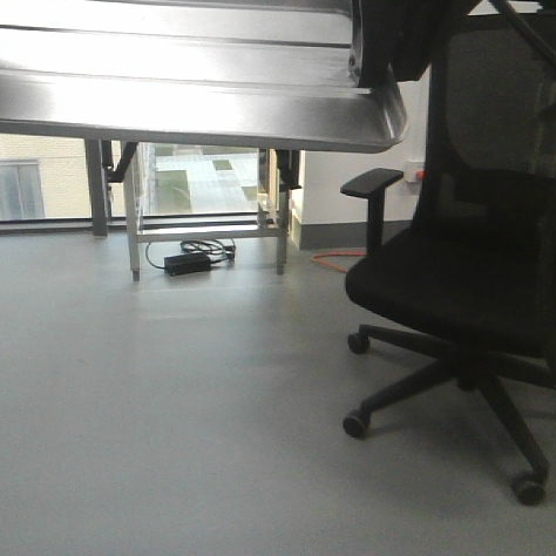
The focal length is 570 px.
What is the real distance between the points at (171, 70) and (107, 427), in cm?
126.0
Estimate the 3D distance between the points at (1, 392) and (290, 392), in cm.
80.1
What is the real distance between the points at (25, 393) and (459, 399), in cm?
117.1
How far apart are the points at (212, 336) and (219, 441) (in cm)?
50.8
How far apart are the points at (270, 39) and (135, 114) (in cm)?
10.9
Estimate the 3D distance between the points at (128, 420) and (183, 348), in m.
0.36
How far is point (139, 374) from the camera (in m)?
1.66
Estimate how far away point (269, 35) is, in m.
0.34
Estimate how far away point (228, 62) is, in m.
0.32
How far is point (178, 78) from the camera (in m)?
0.30
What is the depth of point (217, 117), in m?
0.28
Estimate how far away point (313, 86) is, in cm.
30.6
